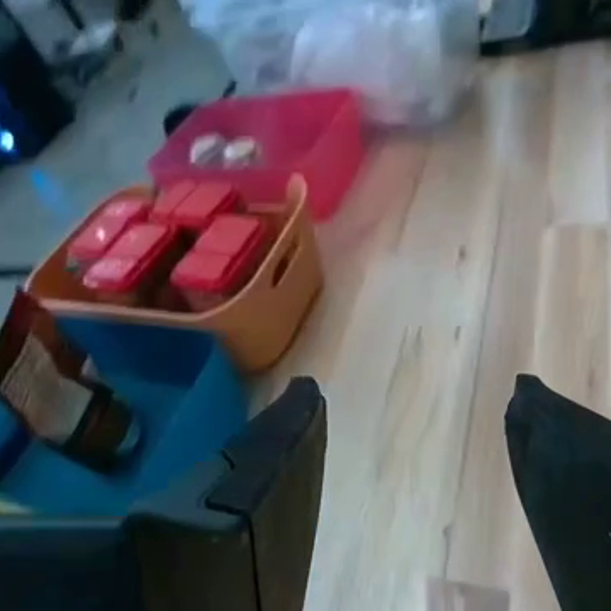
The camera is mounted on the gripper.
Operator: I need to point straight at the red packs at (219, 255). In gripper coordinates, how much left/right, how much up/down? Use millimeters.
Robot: left: 106 and down: 35
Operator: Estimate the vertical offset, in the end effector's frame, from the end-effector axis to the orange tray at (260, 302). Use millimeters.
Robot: down: 64
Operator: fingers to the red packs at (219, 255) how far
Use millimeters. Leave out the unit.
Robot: 284
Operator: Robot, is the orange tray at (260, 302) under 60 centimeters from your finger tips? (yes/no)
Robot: Yes
